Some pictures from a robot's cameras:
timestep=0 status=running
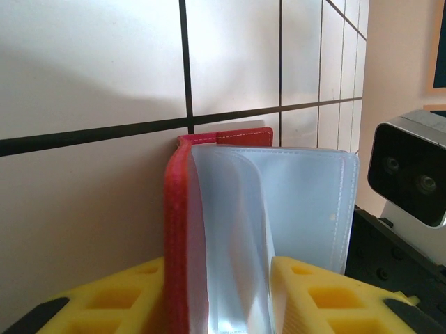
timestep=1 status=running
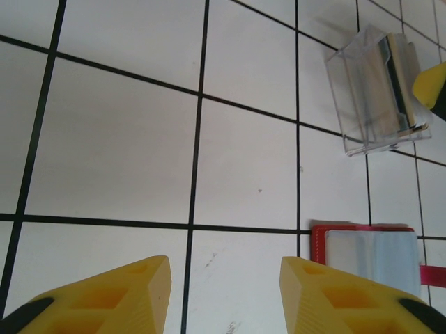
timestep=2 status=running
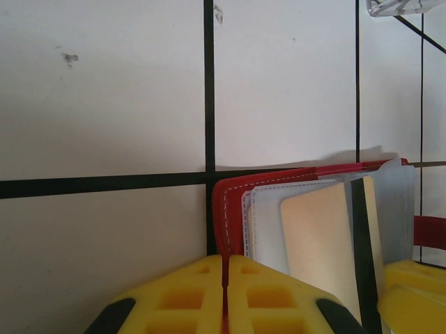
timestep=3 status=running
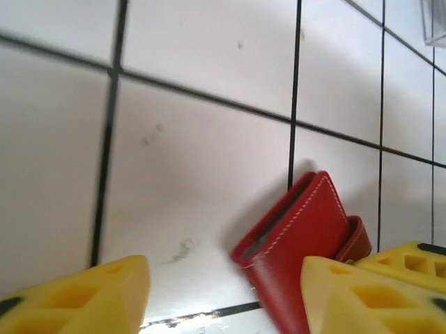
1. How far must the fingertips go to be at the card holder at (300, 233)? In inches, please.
2.3 in.
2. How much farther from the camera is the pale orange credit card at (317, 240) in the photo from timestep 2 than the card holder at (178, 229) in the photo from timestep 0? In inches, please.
1.7 in.
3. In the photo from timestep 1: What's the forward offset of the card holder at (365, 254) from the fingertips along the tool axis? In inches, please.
5.1 in.
